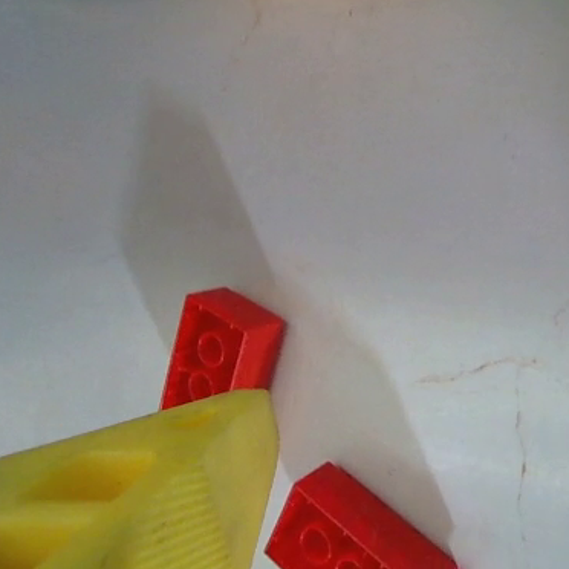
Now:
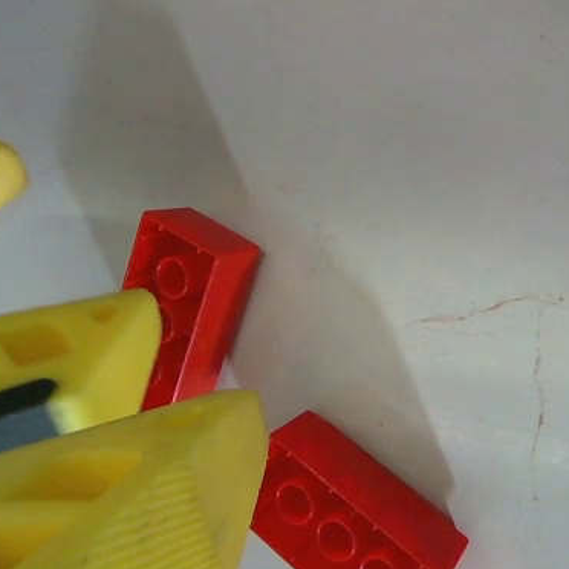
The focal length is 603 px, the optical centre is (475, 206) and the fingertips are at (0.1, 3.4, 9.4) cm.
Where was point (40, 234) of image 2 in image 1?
[106, 313]
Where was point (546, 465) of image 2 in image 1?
[531, 509]
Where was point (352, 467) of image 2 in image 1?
[365, 511]
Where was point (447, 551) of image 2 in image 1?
out of view
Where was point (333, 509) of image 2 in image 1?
[348, 550]
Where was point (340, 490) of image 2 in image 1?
[353, 533]
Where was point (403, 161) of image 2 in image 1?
[398, 244]
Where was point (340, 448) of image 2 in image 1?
[354, 495]
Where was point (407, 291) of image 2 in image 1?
[407, 356]
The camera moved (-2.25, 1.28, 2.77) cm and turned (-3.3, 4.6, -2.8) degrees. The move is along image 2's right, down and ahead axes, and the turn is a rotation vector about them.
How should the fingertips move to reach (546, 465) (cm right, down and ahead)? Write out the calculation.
Same point in image 1: (531, 509)
Lens distortion: small
Corrected for the turn = (531, 509) rotated by (3.3, -4.6, 2.8) degrees = (468, 467)
Disparity in x = 468 - 546 = -78 px
Pixels from centre = 468 - 475 = -7 px
Depth = (focal length · move right - pixels from centre · move ahead) / disparity = (603 · (-2.25) - (-7) · 2.77) / (-78) = (-1356.75 - (-19.39)) / (-78) = -1337.36 / (-78) = 17.1 cm
Right of the camera = (x - centre x) · depth / focal length = (546 - 475) · 17.1 / 603 = 2.0 cm
Down from the camera = (y - centre y) · depth / focal length = (465 - 206) · 17.1 / 603 = 7.3 cm
Offset = (right, down, depth) - fingertips = (2.0, 7.3, 17.1) - (0.1, 3.4, 9.4) = (1.9, 3.9, 7.7) cm
Between the fingers? no
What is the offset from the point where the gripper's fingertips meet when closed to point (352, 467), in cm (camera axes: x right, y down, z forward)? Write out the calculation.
Same point in image 1: (365, 511)
Lens distortion: small
Corrected for the turn = (365, 511) rotated by (3.3, -4.6, 2.8) degrees = (304, 467)
Disparity in x = 304 - 352 = -48 px
Pixels from centre = 304 - 475 = -171 px
Depth = (focal length · move right - pixels from centre · move ahead) / disparity = (603 · (-2.25) - (-171) · 2.77) / (-48) = (-1356.75 - (-473.67)) / (-48) = -883.08 / (-48) = 18.4 cm
Right of the camera = (x - centre x) · depth / focal length = (352 - 475) · 18.4 / 603 = -3.8 cm
Down from the camera = (y - centre y) · depth / focal length = (467 - 206) · 18.4 / 603 = 8.0 cm
Offset = (right, down, depth) - fingertips = (-3.8, 8.0, 18.4) - (0.1, 3.4, 9.4) = (-3.9, 4.6, 9.0) cm
Between the fingers? no
